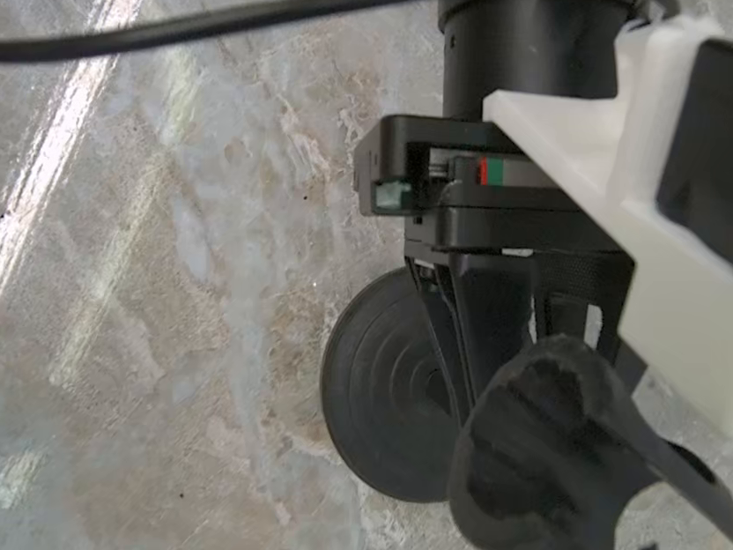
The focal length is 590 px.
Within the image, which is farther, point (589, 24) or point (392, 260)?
point (392, 260)

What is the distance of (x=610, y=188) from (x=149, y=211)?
24.7 centimetres

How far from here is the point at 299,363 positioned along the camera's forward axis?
30.8 centimetres

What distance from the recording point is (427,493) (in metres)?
0.309

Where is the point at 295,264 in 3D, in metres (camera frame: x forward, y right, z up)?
(0.307, -0.033, 0.005)

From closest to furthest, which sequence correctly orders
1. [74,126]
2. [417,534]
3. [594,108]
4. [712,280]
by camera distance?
[712,280]
[594,108]
[74,126]
[417,534]

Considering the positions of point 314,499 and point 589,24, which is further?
point 314,499

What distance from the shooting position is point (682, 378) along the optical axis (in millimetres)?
81

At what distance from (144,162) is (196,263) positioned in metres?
0.049

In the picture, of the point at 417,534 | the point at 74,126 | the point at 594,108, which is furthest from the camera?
the point at 417,534

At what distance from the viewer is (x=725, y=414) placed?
7.4cm

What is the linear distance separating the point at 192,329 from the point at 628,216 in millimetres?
246

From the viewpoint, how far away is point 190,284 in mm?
302

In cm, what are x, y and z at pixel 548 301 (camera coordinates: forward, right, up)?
(15.3, 4.9, -0.6)

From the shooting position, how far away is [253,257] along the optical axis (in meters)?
0.304

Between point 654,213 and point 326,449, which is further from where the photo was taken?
point 326,449

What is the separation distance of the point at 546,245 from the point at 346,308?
17.7cm

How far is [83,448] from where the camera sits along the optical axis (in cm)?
29.8

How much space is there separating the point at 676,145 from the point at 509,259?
65 mm

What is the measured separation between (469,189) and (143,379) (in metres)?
0.212

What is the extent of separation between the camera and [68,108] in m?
0.294

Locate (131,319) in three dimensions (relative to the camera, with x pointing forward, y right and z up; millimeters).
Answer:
(299, -104, -18)

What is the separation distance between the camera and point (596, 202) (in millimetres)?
99
